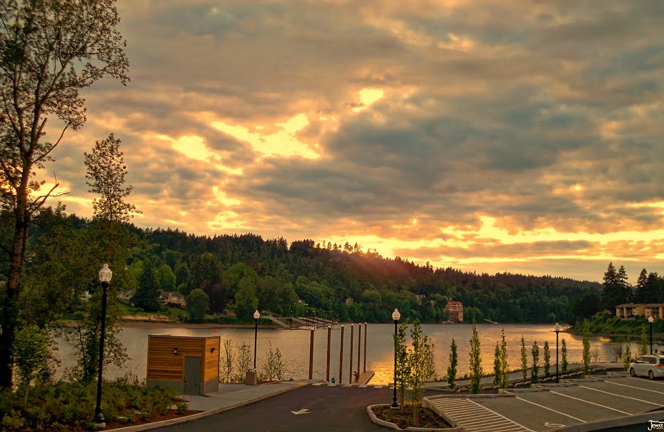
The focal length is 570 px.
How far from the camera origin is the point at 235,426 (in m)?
23.0

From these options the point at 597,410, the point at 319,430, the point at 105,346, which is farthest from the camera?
the point at 105,346

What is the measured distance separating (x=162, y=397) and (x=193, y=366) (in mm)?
5329

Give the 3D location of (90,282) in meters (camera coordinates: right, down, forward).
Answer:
(-13.65, 3.78, 32.69)

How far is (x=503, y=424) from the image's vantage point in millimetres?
23791

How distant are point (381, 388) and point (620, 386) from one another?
15336 millimetres

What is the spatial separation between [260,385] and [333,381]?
12602 millimetres

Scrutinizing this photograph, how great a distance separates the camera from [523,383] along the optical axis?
1666 inches

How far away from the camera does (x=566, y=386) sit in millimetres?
35852

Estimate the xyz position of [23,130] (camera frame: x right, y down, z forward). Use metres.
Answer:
(-16.15, -4.47, 30.22)

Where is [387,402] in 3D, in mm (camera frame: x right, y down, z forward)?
(3066, 10305, 31740)

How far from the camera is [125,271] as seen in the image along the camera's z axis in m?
33.1

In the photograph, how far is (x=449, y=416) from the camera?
2505 centimetres

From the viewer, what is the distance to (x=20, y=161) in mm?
30216

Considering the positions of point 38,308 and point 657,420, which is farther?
point 38,308

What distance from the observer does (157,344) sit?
3288 cm

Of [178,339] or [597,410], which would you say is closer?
[597,410]

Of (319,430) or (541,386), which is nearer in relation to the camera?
(319,430)

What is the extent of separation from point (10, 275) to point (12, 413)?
34.9 ft

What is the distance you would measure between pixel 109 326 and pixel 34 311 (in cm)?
420

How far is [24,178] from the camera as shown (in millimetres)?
29904

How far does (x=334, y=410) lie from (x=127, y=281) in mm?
14015

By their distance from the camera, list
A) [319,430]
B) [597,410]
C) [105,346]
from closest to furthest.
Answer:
[319,430] → [597,410] → [105,346]
